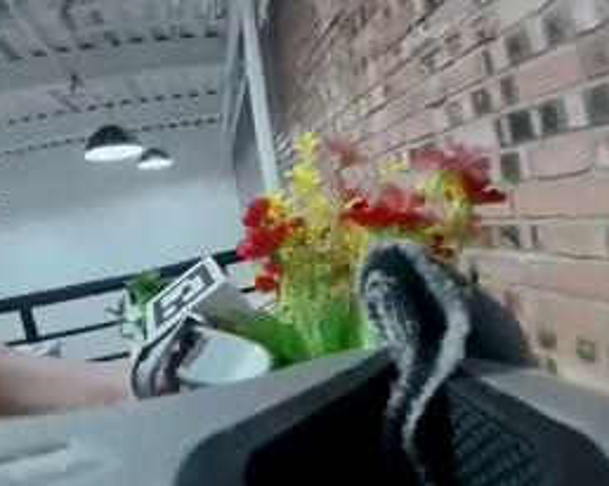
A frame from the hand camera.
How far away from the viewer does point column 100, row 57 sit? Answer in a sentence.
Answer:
The z-distance from the camera to point column 100, row 57 is 313.9 centimetres.
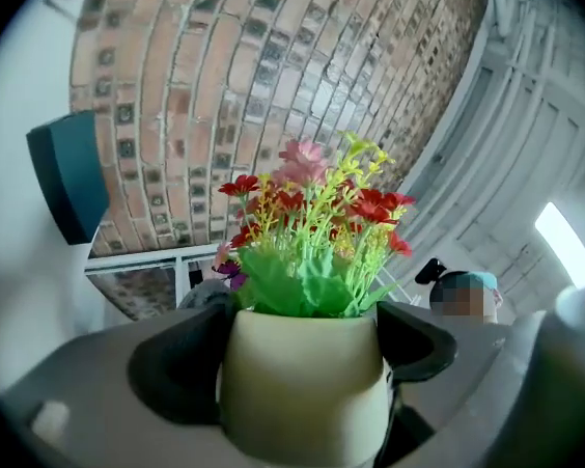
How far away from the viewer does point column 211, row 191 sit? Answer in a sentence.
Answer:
The z-distance from the camera to point column 211, row 191 is 43.6 centimetres.
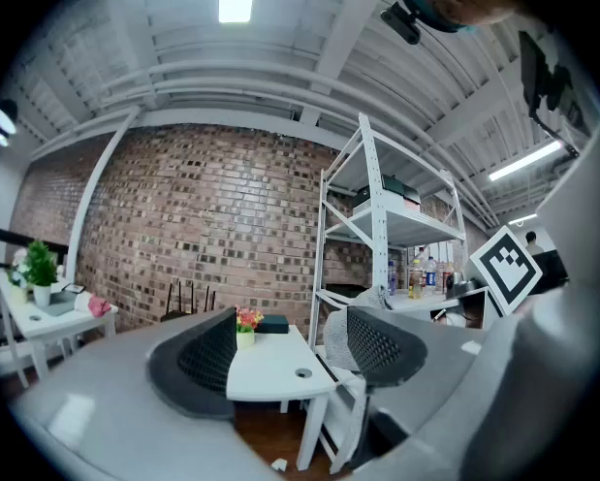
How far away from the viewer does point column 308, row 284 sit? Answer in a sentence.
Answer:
The z-distance from the camera to point column 308, row 284 is 102.6 centimetres.
